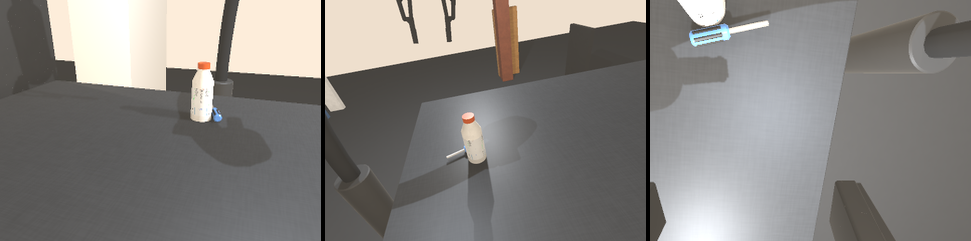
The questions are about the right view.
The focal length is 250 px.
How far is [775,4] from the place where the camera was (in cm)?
36.5

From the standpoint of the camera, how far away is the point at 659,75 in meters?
0.331

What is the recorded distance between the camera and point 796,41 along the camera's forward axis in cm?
38.4

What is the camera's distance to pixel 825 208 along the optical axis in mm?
1391

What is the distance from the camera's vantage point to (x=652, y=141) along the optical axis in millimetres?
342

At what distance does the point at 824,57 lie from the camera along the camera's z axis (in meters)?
0.401

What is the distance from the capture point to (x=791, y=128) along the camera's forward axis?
406 mm

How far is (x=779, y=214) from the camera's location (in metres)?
0.429
